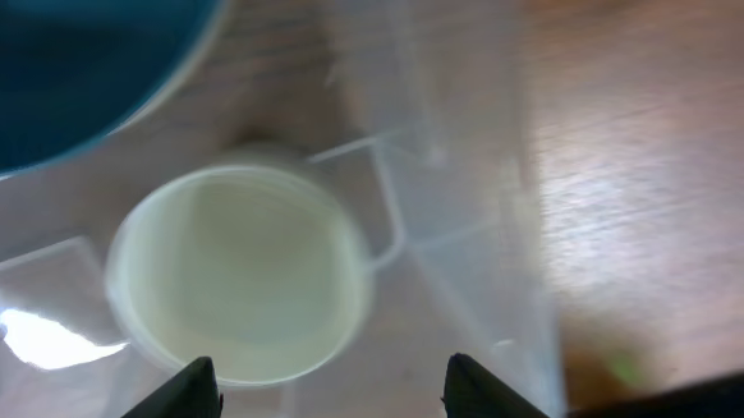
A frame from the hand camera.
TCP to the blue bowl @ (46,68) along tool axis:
108 mm
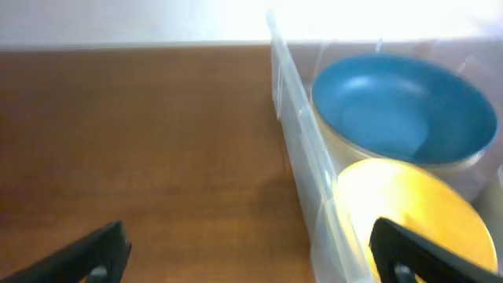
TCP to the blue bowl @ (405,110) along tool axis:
272 mm
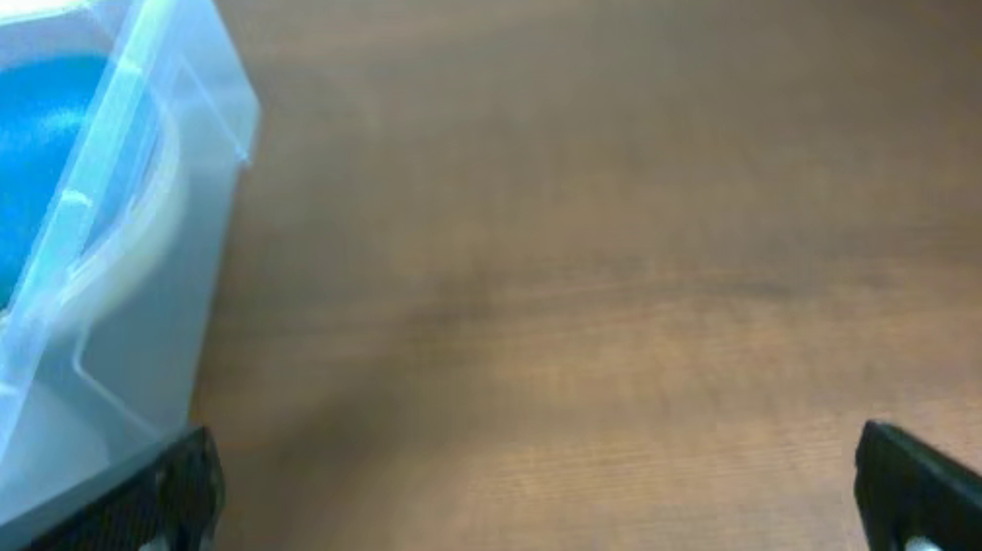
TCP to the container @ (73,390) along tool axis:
124 mm
